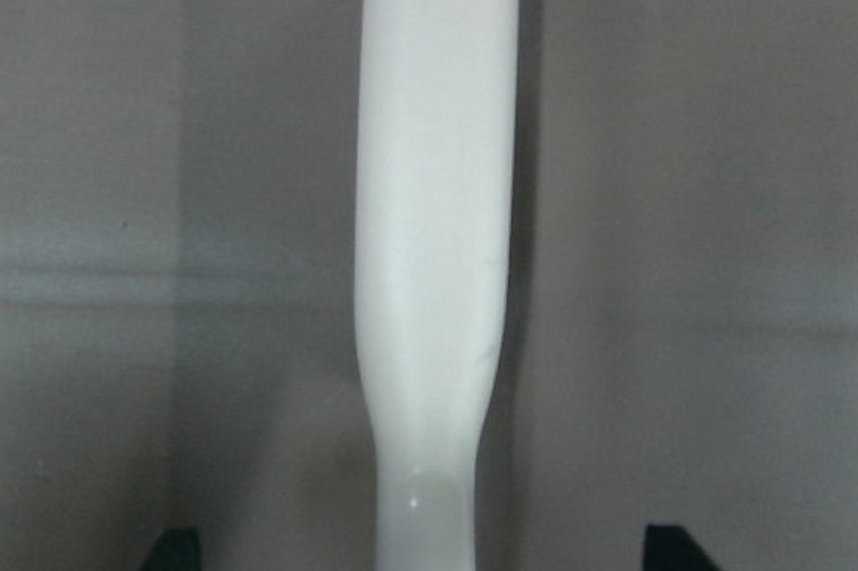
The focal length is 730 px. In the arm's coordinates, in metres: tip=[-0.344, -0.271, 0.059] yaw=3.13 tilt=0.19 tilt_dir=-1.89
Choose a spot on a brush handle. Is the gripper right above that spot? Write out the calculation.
Brush handle: at (438, 55)
Where the gripper would land: (419, 524)
Gap right in the picture: about 0.007 m
Gap up in the picture: about 0.113 m
Picture right, in the arm's axes = (cos(yaw), sin(yaw)) = (cos(3.13), sin(3.13)) = (-1.000, 0.012)
Picture up, in the arm's axes = (-sin(yaw), cos(yaw)) = (-0.012, -1.000)
Move = gap right * picture right + gap up * picture up = 0.007 * (-1.000, 0.012) + 0.113 * (-0.012, -1.000) = (-0.008, -0.113) m
New position = tip + move = (-0.344, -0.271) + (-0.008, -0.113) = (-0.352, -0.384) m
Distance to move = sqrt((-0.008)^2 + (-0.113)^2) = 0.113 m
Lined up (within 0.02 m)? 0.113 >= 0.02, so no
